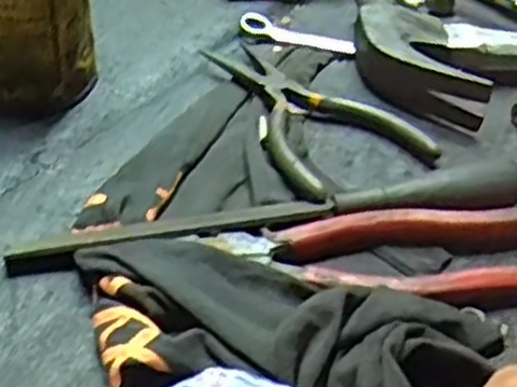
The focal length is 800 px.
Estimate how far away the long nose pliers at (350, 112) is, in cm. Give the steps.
Opposite edges: (197, 50), (436, 161)
True span across the view ≈ 14.8 cm
Span in the image = sqrt((436 - 197)^2 + (161 - 50)^2) = 264 px
Depth = focal length * true span / span in the image = 800 * 14.8 / 264 = 44.8 cm
